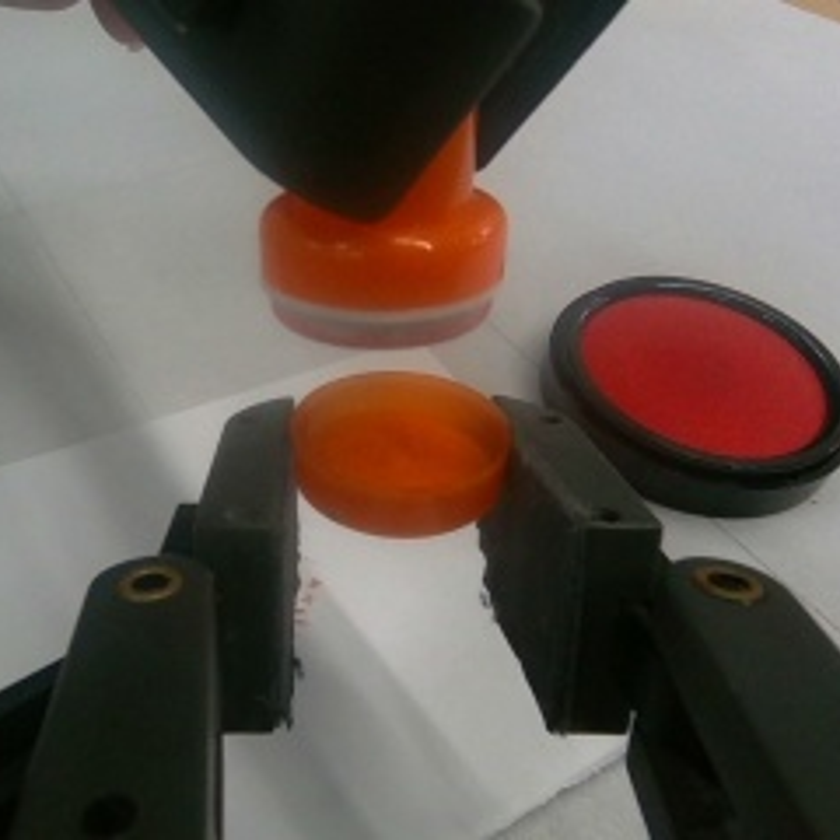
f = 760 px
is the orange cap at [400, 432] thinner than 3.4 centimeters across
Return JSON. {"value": true}
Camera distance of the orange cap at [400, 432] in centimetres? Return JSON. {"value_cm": 8.1}
